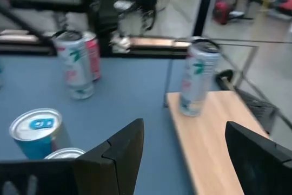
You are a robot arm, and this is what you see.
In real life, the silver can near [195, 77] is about 6 inches long.
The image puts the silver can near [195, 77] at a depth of 13 inches.
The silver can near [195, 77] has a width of 2 inches.
